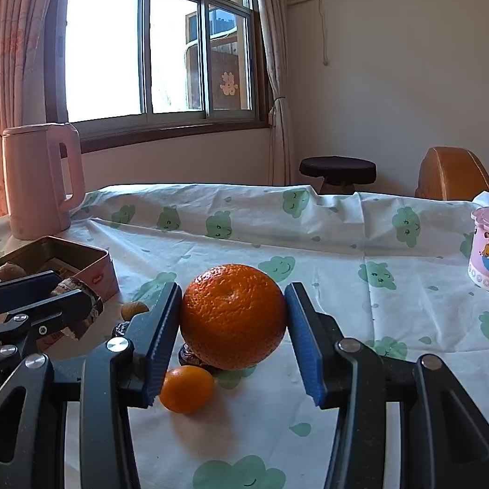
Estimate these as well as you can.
In the actual world, the pink kettle located at (39, 206) is how far from the smaller orange located at (187, 390), in inches?
Answer:
approx. 18.3 inches
Work out which of the big orange located at (233, 312) and the pink kettle is closer to the camera.
Answer:
the big orange
Do you know how wide the big orange located at (233, 312) is, in inches?
Answer:
approx. 1.6 inches
Camera-to-smaller orange located at (187, 390) range, in inches?
Answer:
approx. 6.2 inches
